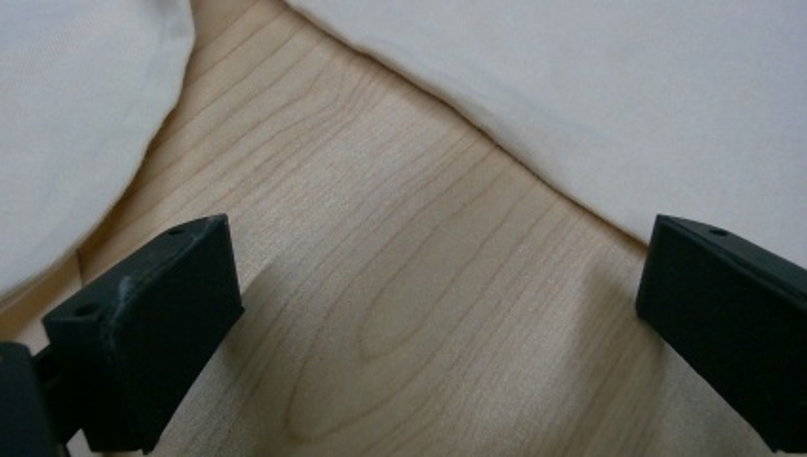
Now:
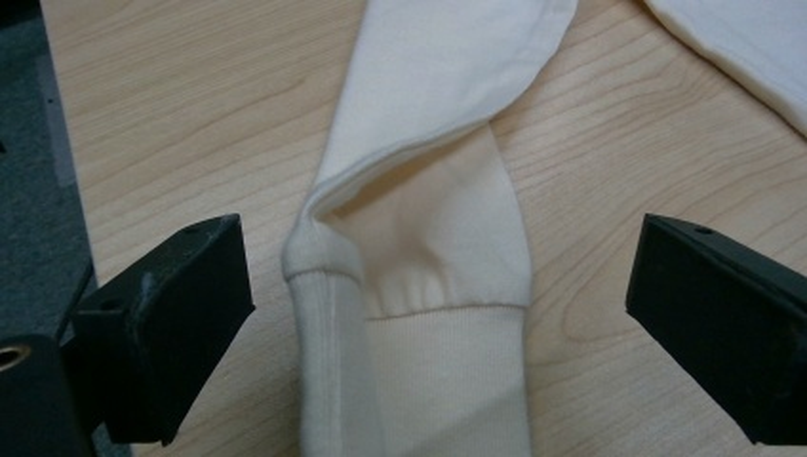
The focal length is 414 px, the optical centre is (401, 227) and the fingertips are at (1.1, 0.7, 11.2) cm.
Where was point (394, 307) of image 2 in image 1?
out of view
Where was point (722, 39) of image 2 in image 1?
[373, 24]
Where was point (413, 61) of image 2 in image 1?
out of view
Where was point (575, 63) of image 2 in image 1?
[202, 103]
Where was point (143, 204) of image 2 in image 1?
out of view
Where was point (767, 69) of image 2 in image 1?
[426, 53]
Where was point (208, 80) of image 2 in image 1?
out of view
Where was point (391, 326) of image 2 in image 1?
out of view
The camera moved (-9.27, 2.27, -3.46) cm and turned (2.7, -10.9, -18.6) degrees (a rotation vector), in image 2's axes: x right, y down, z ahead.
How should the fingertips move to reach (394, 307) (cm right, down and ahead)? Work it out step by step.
Same point in image 1: out of view, so can't triangulate
Estimated depth ≈ 12.1 cm
Right of the camera = (x − centre x) × depth ÷ focal length = (394 − 401) × 12.1 ÷ 414 = -0.2 cm
Down from the camera = (y − centre y) × depth ÷ focal length = (307 − 227) × 12.1 ÷ 414 = 2.3 cm
Offset = (right, down, depth) − fingertips = (-0.2, 2.3, 12.1) − (1.1, 0.7, 11.2) = (-1.3, 1.6, 0.9) cm
If I closed now, would that point be between the fingertips? no
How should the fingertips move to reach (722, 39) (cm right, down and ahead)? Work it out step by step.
Same point in image 1: (373, 24)
Lens distortion: small
With the camera's turn undone = (373, 24) rotated by (-2.7, 10.9, 18.6) degrees = (514, 58)
Shift in x = 514 − 722 = -208 px
Pixels from centre = 514 − 401 = 113 px
Depth = (focal length × move right − pixels from centre × move ahead) ÷ shift = (414 × (-9.27) − 113 × (-3.46)) ÷ (-208) = (-3837.78 − (-390.98)) ÷ (-208) = -3446.8 ÷ (-208) = 16.6 cm
Right of the camera ≈ 13.0 cm
Down from the camera ≈ -7.7 cm
Offset = (right, down, depth) − fingertips = (13.0, -7.7, 16.6) − (1.1, 0.7, 11.2) = (11.9, -8.4, 5.4) cm
If I closed now, would that point be between the fingertips? no
